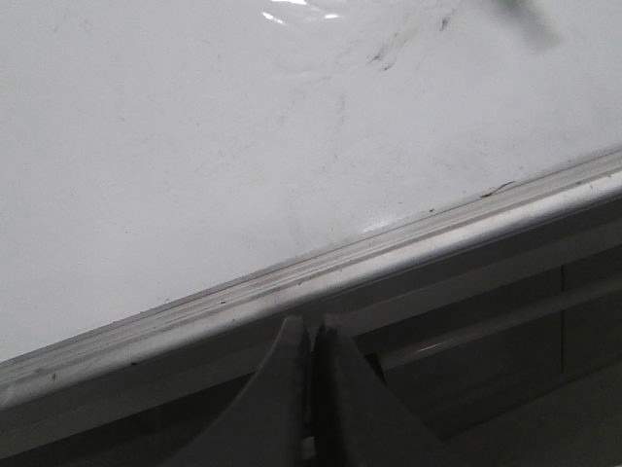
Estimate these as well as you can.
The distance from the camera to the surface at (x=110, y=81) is 20.7 centimetres.
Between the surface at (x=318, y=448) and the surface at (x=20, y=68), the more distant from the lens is the surface at (x=20, y=68).
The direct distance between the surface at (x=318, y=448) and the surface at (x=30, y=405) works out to 15.3 centimetres.
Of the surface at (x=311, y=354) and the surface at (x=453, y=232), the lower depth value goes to the surface at (x=311, y=354).
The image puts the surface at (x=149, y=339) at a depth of 19.7 centimetres.
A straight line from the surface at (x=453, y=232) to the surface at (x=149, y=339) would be 13.1 centimetres long.
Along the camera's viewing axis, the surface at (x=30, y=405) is 19.4 centimetres out.
